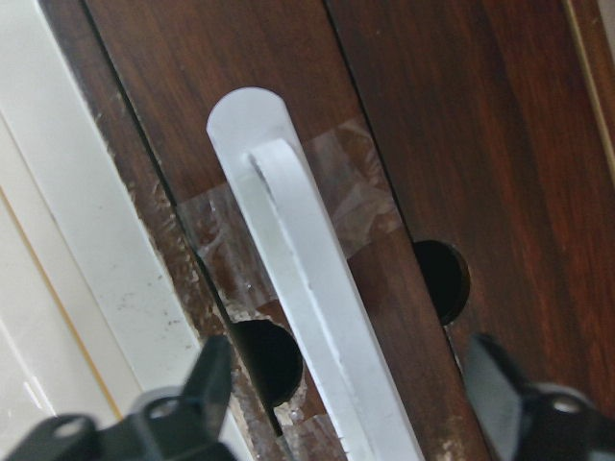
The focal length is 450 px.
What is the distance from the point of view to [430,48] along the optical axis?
176 millimetres

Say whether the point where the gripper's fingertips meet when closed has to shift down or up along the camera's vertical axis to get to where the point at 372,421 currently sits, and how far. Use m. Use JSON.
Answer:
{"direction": "down", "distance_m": 0.025}

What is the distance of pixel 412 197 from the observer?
181 millimetres

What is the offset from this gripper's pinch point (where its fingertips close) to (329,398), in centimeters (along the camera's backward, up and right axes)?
(-1.6, -2.7, -0.6)

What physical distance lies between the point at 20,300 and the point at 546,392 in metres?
0.170

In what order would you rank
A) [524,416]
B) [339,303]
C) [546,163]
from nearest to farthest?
1. [524,416]
2. [339,303]
3. [546,163]

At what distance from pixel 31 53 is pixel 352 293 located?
0.443ft

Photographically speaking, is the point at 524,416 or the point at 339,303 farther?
the point at 339,303

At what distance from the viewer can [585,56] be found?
0.622 feet

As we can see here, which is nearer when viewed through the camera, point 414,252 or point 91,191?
point 91,191

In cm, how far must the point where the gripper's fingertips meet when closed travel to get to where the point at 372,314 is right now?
2.6

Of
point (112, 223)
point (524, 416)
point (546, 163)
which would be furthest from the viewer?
point (546, 163)

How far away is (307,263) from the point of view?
13.7cm

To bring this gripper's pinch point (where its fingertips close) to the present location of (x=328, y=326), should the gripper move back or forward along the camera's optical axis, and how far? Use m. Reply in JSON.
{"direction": "back", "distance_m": 0.018}

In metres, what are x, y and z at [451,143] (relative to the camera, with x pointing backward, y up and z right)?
(-0.182, 0.035, 0.055)

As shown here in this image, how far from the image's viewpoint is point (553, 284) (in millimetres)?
199

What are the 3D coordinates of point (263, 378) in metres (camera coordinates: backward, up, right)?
(-0.176, -0.059, -0.020)

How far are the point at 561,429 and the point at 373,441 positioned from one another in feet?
0.245

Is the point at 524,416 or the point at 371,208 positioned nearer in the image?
the point at 524,416

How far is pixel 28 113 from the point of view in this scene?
0.154m

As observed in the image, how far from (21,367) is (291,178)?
0.408ft

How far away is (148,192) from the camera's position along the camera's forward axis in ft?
0.523

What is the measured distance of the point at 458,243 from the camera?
187 millimetres

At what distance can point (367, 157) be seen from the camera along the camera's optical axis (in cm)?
17.5

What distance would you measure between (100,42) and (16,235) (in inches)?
2.89

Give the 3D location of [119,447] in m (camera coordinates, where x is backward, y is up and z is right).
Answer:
(-0.096, -0.047, -0.042)
